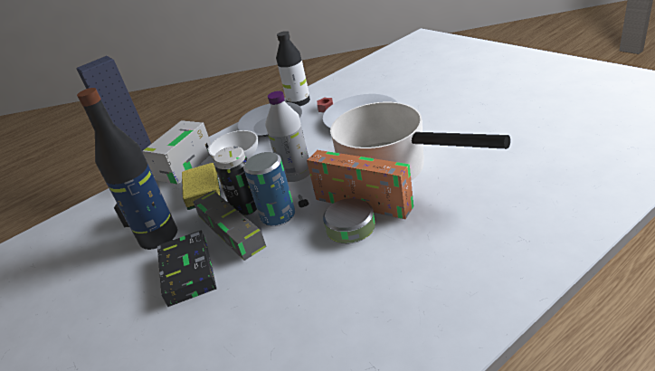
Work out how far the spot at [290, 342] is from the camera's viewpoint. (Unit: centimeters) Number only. 68.6
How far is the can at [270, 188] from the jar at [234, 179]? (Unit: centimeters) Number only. 8.0
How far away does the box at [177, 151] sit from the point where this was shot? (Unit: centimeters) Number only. 106.4
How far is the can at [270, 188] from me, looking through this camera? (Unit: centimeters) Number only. 84.7
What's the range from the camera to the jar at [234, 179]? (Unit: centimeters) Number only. 88.7
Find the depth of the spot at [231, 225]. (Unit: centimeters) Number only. 85.9
